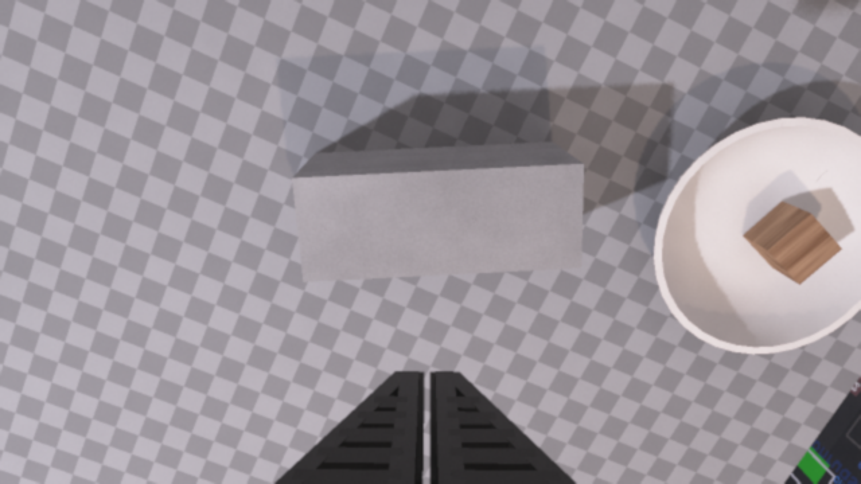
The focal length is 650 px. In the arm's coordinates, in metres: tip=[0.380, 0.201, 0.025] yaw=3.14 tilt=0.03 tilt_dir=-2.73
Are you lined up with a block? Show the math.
Block: at (439, 211)
Going straight down, the gripper lands at: (421, 231)
Error right in the picture: about 0.006 m
Error up in the picture: about 0.007 m
Picture right, in the arm's axes = (cos(yaw), sin(yaw)) = (cos(3.14), sin(3.14)) = (-1.000, 0.002)
Picture up, in the arm's axes = (-sin(yaw), cos(yaw)) = (-0.002, -1.000)
Move = error right * picture right + error up * picture up = 0.006 * (-1.000, 0.002) + 0.007 * (-0.002, -1.000) = (-0.006, -0.007) m
Target = tip + move = (0.380, 0.201) + (-0.006, -0.007) = (0.374, 0.194) m
Length of the move = sqrt((-0.006)^2 + (-0.007)^2) = 0.009 m
Lined up (within 0.02 m)? 0.009 < 0.02, so yes
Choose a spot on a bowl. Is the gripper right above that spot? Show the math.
Bowl: at (728, 265)
Going straight down, the gripper lands at: (421, 231)
Error right in the picture: about 0.133 m
Error up in the picture: about -0.030 m
Picture right, in the arm's axes = (cos(yaw), sin(yaw)) = (cos(3.14), sin(3.14)) = (-1.000, 0.002)
Picture up, in the arm's axes = (-sin(yaw), cos(yaw)) = (-0.002, -1.000)
Move = error right * picture right + error up * picture up = 0.133 * (-1.000, 0.002) + (-0.030) * (-0.002, -1.000) = (-0.133, 0.030) m
Target = tip + move = (0.380, 0.201) + (-0.133, 0.030) = (0.247, 0.231) m
Length of the move = sqrt((-0.133)^2 + 0.030^2) = 0.136 m
Lined up (within 0.02 m)? 0.136 >= 0.02, so no
